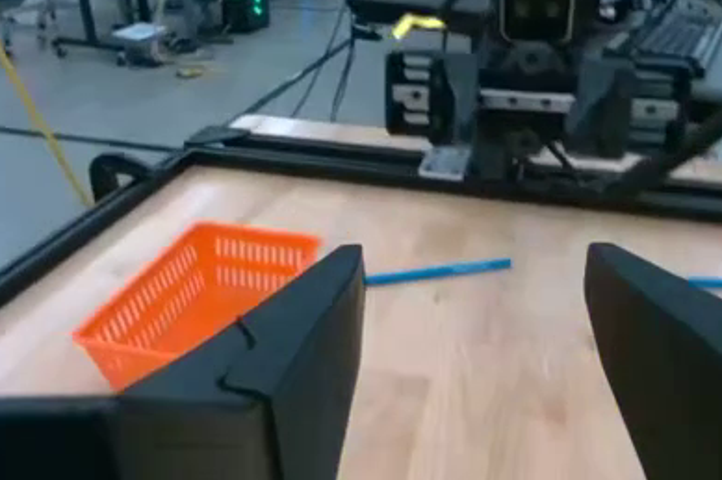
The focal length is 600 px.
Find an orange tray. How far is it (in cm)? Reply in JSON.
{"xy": [229, 264], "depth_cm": 49.8}
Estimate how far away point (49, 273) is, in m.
0.521
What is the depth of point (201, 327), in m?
0.464
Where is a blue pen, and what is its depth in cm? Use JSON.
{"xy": [489, 265], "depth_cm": 54.8}
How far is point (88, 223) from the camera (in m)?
0.573
